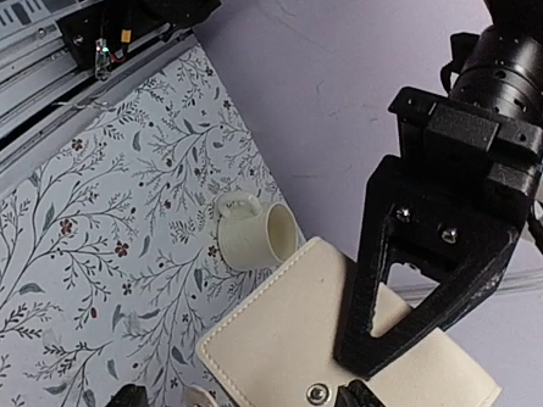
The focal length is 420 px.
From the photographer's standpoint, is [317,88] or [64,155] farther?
[317,88]

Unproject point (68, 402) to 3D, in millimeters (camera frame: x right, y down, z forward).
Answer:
(-200, 204, 352)

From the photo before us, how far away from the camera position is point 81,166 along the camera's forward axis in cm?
41.9

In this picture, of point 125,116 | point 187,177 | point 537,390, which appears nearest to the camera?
point 125,116

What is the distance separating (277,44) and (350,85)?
0.472ft

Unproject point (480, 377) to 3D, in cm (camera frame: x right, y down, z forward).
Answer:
(7.7, 6.3, 13.1)

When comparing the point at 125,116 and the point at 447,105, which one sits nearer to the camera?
the point at 447,105

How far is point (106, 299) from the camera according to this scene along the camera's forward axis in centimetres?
42.0

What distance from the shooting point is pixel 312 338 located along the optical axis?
6.17 inches

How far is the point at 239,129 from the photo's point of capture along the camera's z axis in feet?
2.31

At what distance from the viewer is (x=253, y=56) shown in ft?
2.31

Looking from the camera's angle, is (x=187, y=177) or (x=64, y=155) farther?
(x=187, y=177)

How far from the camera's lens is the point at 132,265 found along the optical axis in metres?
0.46

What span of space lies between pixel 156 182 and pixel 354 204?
1.477 ft

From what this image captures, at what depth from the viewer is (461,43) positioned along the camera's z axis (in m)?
0.24

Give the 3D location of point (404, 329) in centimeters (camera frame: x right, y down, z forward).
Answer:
(4.9, 4.6, 14.3)

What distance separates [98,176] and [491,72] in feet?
1.31

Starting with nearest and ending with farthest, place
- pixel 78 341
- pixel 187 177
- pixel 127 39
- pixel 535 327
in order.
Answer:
pixel 78 341, pixel 127 39, pixel 187 177, pixel 535 327

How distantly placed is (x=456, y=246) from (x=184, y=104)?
50.6cm

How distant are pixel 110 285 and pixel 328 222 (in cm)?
55.1

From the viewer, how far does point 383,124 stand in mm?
711

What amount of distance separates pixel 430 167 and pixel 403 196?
0.02m

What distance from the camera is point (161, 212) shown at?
0.52 meters
